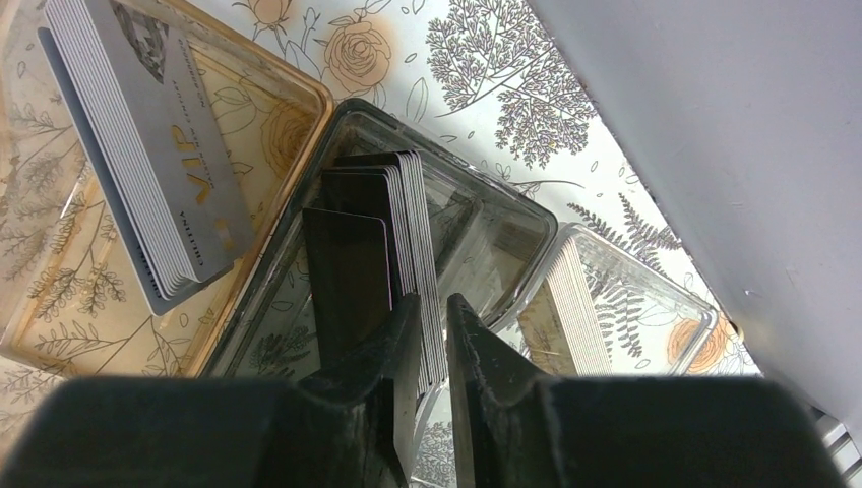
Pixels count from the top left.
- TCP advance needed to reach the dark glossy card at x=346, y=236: 0.018 m
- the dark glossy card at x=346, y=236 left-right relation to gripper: Left
